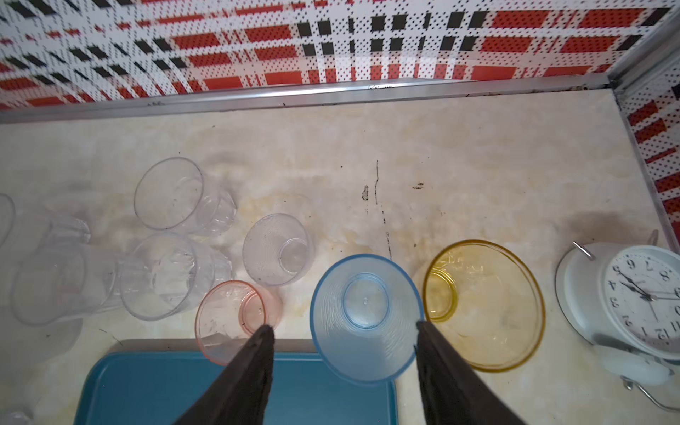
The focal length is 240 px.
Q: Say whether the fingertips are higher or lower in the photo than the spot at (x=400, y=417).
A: Higher.
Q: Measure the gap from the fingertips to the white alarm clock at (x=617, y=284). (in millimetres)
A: Approx. 333 millimetres.
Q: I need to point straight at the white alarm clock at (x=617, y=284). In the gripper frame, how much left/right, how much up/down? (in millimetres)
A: Right: 291 millimetres; down: 92 millimetres.
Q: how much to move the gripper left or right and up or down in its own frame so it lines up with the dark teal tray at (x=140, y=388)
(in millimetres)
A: Left: 254 millimetres; down: 233 millimetres.
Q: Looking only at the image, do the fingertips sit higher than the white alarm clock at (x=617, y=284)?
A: No.
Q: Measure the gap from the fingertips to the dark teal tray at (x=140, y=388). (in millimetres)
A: Approx. 361 millimetres.
